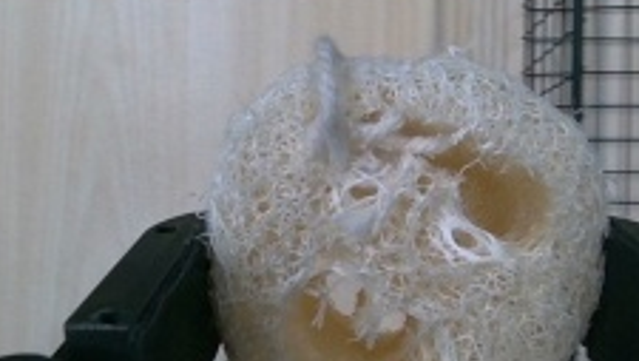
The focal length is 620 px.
Query: What's the camera's distance to the point at column 634, row 271?
Result: 78mm.
Query: Please tell me the depth of the point at column 291, row 316 as seen from the camera.
Result: 74mm.
Query: The point at column 205, row 38 vs the point at column 129, row 356: is the first one farther from the camera? Write 1 for yes and 0 for no.
Result: 1
Query: How far from the camera would you say the point at column 597, row 46 is?
Result: 245mm.
Query: distance the point at column 129, row 356 and the point at column 291, row 316
Result: 19mm.
